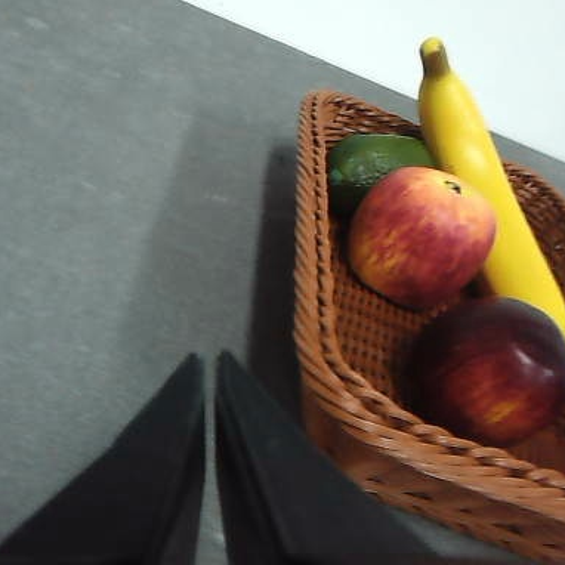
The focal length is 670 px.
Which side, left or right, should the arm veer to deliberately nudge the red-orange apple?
right

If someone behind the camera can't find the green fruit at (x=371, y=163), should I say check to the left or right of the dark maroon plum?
left

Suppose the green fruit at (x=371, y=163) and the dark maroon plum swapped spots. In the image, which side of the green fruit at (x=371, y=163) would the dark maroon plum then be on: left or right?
left

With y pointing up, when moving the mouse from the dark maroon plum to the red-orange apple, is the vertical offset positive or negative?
positive

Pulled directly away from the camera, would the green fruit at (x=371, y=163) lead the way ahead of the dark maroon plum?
yes

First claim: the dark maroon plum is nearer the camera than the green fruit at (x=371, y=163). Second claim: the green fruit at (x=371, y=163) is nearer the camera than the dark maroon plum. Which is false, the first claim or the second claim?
the second claim

